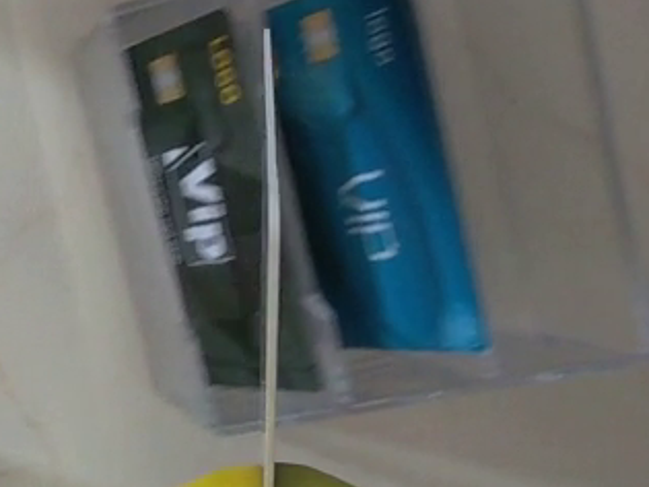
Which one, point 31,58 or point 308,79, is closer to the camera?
point 308,79

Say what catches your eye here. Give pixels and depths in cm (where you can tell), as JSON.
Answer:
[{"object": "dark credit card", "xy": [194, 188], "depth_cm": 20.0}, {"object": "blue credit card", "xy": [378, 180], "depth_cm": 18.5}, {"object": "clear plastic box", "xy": [569, 139]}, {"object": "thin white credit card", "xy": [272, 265]}]

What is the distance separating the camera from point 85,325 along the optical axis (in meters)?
0.230

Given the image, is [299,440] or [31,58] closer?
[31,58]

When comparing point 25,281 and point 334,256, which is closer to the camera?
point 334,256

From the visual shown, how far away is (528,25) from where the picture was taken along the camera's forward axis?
230 mm

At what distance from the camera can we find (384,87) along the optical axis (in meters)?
0.178

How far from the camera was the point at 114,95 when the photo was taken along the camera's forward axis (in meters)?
0.221

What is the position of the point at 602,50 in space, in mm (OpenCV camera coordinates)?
(78, -55, 233)

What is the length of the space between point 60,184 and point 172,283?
0.139ft

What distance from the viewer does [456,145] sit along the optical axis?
233 millimetres

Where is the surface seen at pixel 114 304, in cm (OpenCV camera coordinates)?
(-6.1, 1.7, 23.0)

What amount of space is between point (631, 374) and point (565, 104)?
81 mm

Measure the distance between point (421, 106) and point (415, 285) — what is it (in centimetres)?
4.1

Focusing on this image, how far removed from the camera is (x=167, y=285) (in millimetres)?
227

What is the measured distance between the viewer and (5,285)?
0.226 metres

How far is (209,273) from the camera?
20.5cm

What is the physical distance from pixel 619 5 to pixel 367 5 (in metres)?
0.094
